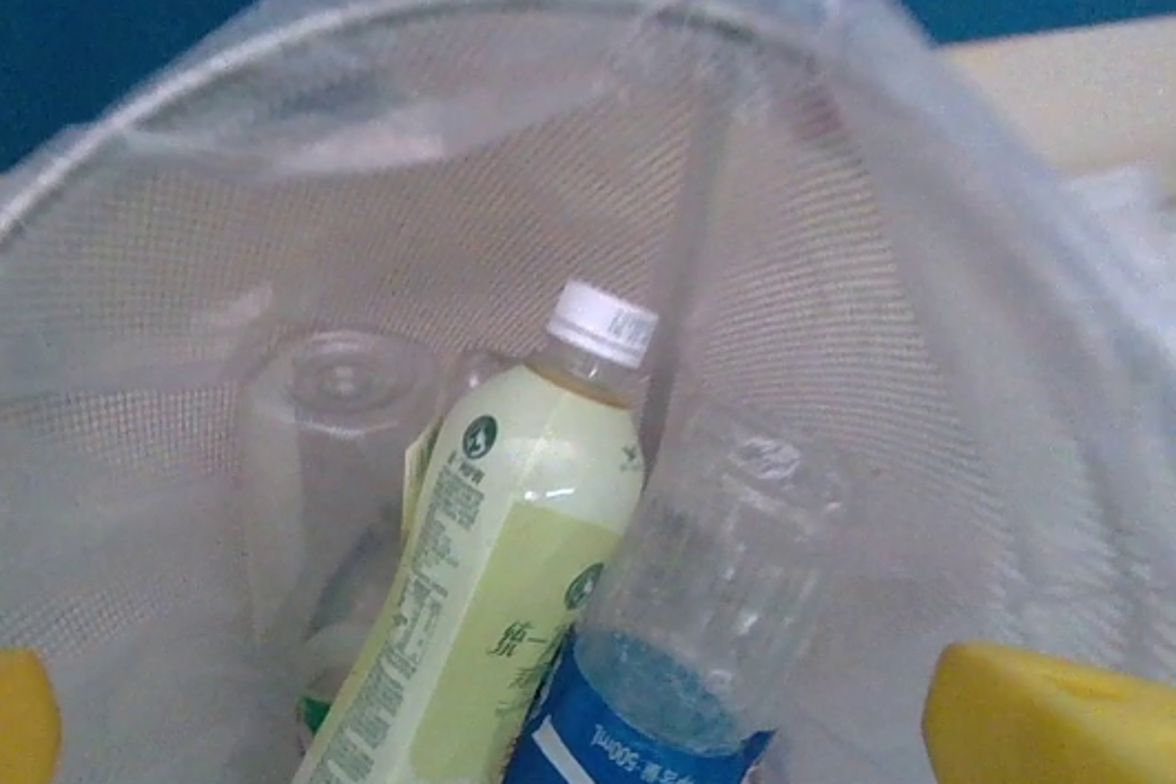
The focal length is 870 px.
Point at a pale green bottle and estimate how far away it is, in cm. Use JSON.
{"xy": [472, 594], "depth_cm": 24.9}
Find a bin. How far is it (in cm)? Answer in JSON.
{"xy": [32, 348], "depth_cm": 21.8}
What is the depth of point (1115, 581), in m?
0.146
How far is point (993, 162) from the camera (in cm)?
16.2
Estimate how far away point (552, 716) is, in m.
0.271
